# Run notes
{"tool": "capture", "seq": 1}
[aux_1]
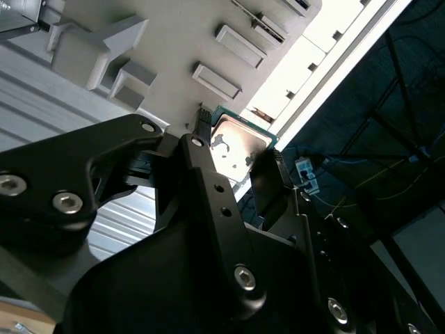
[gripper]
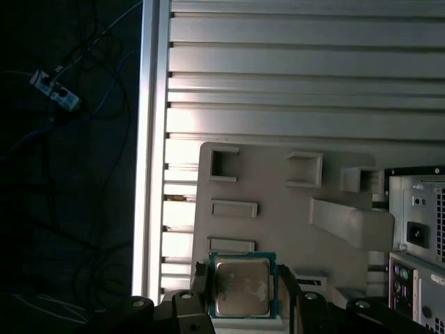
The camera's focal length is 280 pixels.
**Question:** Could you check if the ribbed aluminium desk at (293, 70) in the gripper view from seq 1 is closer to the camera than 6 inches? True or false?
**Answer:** false

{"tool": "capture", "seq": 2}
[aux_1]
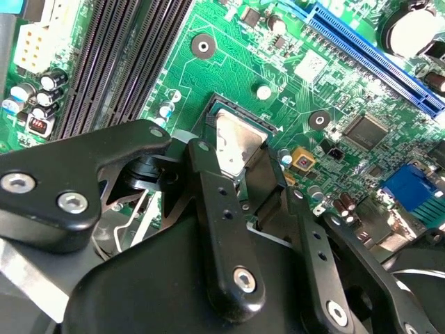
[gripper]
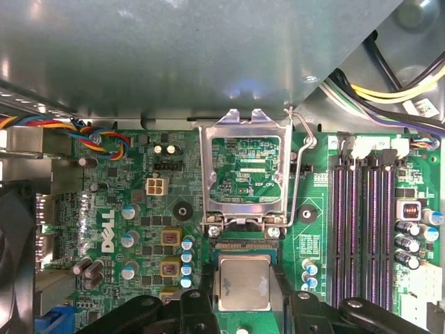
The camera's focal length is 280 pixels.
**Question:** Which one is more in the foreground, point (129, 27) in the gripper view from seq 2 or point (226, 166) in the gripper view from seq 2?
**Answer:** Point (129, 27) in the gripper view from seq 2 is nearer.

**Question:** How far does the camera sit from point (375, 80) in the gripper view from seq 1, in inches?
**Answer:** I'd say 13.8 inches.

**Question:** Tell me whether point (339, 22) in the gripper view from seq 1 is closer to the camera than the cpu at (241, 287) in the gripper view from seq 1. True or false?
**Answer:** false

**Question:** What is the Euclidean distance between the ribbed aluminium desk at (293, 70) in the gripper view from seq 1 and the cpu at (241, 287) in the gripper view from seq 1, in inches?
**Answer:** It comes to 11.5 inches.

